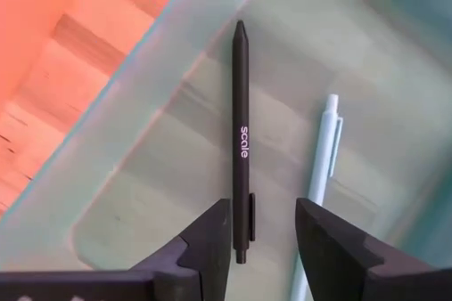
**Question:** If a gripper meant to grasp the leftmost of the black pen seen at (241,134) or the pale blue pen seen at (319,178) in the image slipped onto the other one, which did it end up grasping?
**Answer:** the pale blue pen

**Question:** Which way, left or right, would the pale blue pen seen at (319,178) travel in the picture if someone kicked it straight at the black pen seen at (241,134)?
**Answer:** left

